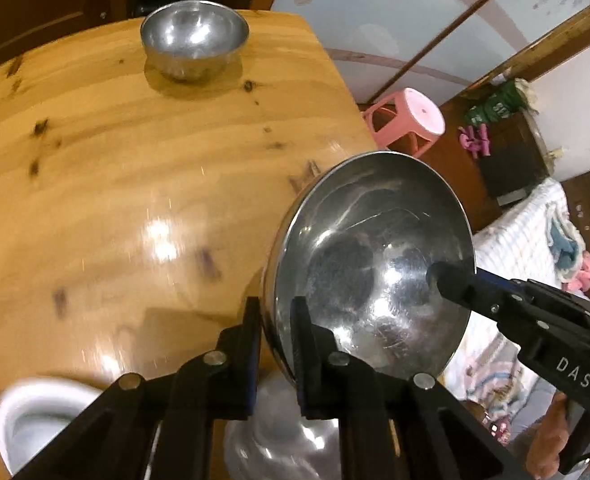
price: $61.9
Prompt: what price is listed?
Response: the listed price is $61.9.

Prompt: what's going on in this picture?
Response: a black gripper is holding a shiny metal bowl by a wooden table, with other bowls around and a cluttered room in the background.

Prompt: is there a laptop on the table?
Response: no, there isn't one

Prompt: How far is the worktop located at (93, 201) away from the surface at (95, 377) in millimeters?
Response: 155 millimeters

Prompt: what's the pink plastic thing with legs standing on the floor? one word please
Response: stool

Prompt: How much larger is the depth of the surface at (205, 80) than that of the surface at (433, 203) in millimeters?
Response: 116 millimeters

